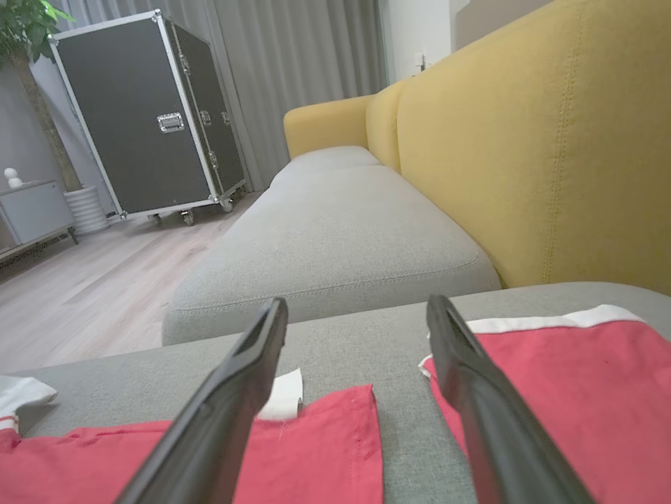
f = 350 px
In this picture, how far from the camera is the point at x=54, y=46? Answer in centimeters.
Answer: I'd say 217.0 centimeters.
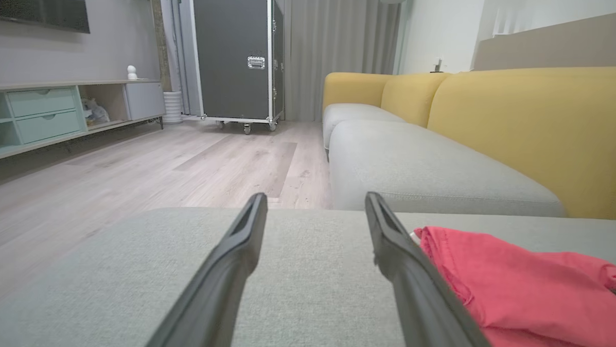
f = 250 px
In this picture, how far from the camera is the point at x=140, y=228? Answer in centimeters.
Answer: I'd say 36.4 centimeters.
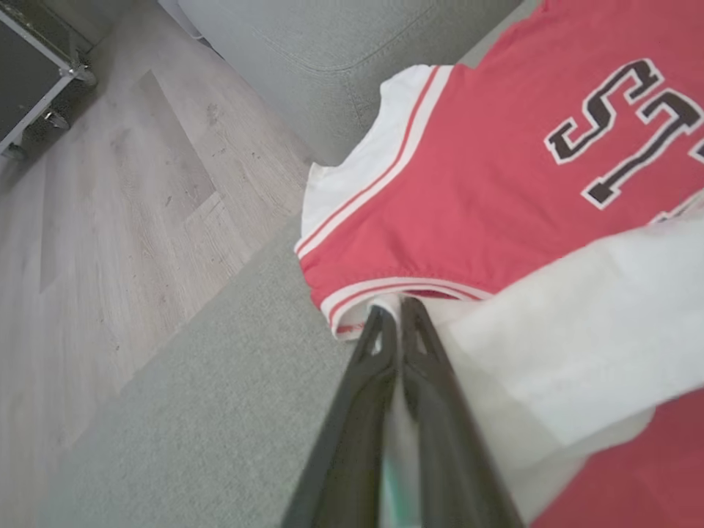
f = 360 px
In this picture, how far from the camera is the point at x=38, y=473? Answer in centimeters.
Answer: I'd say 88.3 centimeters.
